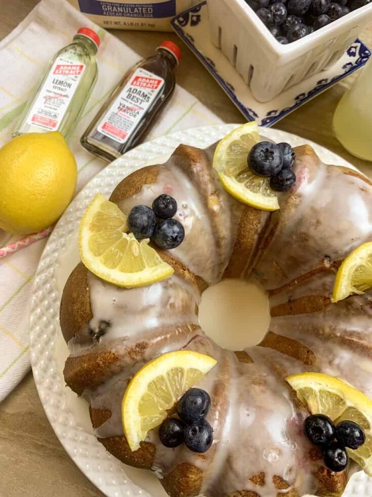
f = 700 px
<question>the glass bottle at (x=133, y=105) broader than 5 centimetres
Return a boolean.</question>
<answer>False</answer>
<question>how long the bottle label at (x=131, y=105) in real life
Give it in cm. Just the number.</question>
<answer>5.5</answer>
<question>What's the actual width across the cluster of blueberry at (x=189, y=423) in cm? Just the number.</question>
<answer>3.3</answer>
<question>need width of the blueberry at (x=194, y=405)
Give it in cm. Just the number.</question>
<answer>2.0</answer>
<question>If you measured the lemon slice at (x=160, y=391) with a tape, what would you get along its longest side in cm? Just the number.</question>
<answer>5.8</answer>
